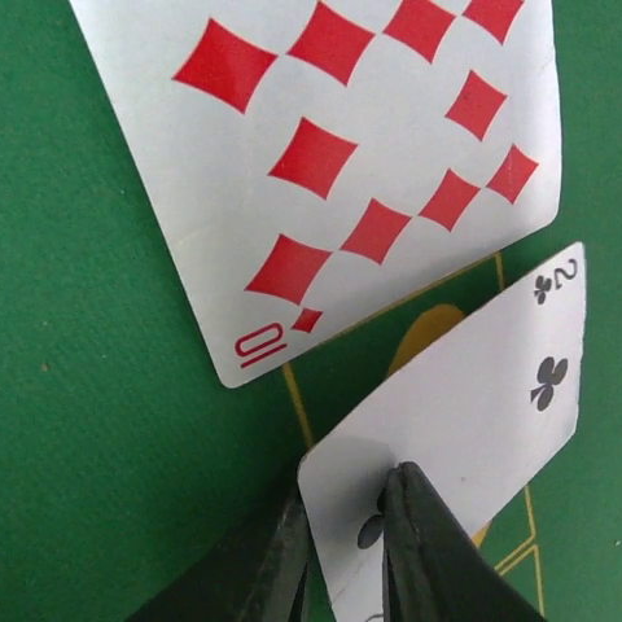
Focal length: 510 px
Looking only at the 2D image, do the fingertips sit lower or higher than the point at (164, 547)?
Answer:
higher
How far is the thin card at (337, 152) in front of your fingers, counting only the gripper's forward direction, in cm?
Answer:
1.5 cm
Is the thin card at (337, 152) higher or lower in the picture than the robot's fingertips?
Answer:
higher
